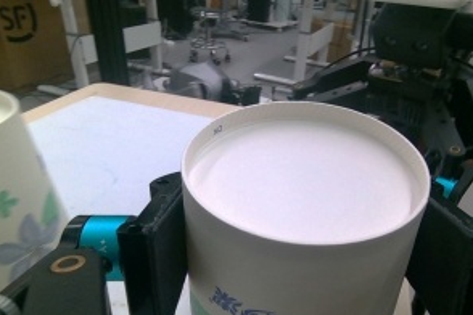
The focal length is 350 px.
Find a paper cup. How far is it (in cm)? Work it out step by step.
Pixel: (306, 177)
Endpoints: (189, 244), (412, 244)
Size in pixels = 412 − 189 = 223 px
True size ≈ 5.2 cm
Depth = focal length × true size ÷ size in pixels = 350 × 5.2 ÷ 223 = 8.2 cm
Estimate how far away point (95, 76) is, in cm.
220.1
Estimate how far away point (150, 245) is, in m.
0.074
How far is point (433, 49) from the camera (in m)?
0.186
